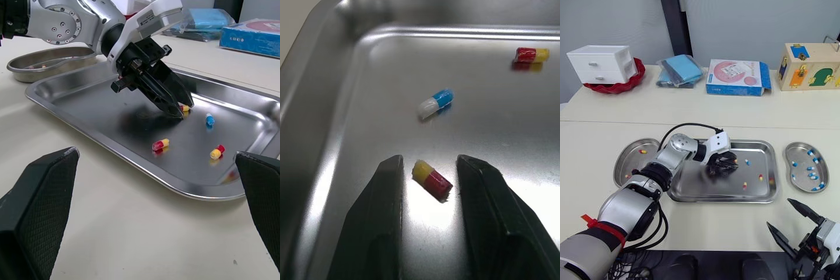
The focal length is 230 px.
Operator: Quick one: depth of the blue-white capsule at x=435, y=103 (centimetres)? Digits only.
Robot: 11.5
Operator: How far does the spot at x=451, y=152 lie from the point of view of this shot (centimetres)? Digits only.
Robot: 11.0
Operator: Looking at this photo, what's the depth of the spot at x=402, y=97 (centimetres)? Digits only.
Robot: 12.8
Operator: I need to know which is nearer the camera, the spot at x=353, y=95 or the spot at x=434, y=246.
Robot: spot at x=434, y=246
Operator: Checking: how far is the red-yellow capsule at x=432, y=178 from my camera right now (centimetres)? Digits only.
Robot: 9.7
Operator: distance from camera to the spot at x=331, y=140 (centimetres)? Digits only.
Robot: 10.9
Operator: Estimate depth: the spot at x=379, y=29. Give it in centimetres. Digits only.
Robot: 14.3
